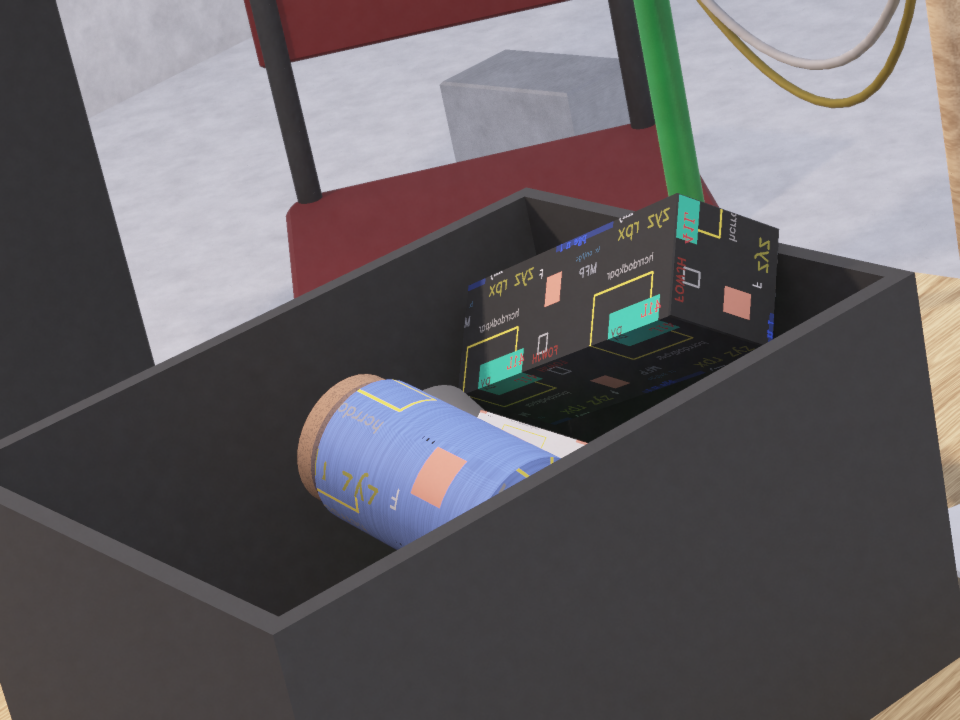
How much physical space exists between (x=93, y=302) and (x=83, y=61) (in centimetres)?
179.7

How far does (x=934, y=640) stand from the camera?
4.357ft

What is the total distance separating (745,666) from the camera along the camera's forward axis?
1.24m

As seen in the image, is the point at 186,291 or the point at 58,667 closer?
the point at 58,667

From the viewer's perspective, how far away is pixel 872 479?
1.27 m

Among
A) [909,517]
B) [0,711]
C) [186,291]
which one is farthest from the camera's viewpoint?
[186,291]

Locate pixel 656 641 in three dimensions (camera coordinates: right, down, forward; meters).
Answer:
(0.083, 0.132, 1.196)

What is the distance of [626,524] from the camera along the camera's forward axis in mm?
1168

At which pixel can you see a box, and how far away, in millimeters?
(621,311), 1303 millimeters

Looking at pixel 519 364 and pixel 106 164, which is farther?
pixel 106 164

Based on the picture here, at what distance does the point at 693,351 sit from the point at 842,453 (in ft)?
0.34

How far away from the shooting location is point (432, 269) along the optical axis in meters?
1.44

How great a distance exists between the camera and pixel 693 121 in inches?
166.79

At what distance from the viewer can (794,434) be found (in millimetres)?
1229

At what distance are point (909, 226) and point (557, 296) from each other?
2349 mm

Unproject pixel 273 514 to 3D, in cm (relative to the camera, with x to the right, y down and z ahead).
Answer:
(-11.4, 8.5, 140.4)

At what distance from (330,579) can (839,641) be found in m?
0.31

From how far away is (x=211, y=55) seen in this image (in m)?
5.20
